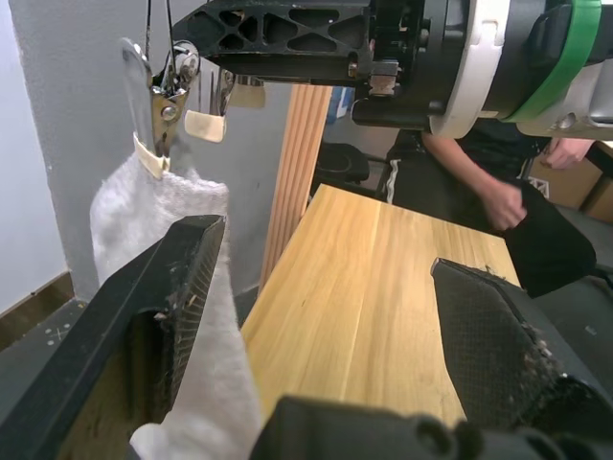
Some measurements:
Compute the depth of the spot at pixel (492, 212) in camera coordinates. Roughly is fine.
Depth: 35 inches.
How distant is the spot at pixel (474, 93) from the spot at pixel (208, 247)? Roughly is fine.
Around 4 inches.
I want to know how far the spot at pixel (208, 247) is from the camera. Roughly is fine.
Roughly 3 inches.
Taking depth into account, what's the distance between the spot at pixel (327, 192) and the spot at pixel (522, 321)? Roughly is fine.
Roughly 18 inches.
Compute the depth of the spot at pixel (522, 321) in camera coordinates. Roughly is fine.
Somewhere near 3 inches.
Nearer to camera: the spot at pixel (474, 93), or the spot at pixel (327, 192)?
the spot at pixel (474, 93)
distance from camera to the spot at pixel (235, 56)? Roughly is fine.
Approximately 5 inches.
